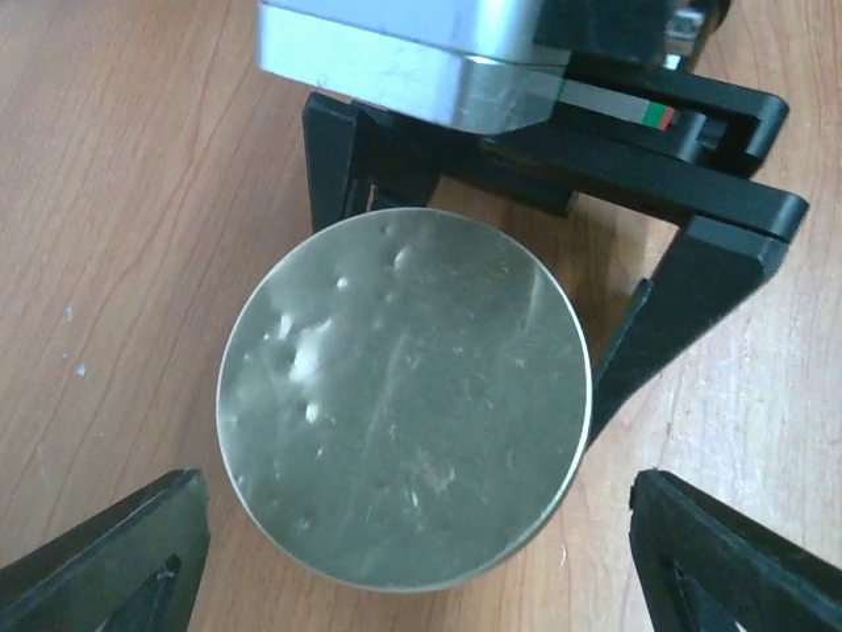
Question: In the real world, how wide is the round gold metal lid at (404, 391)?
a. 8 centimeters b. 18 centimeters c. 12 centimeters
Answer: a

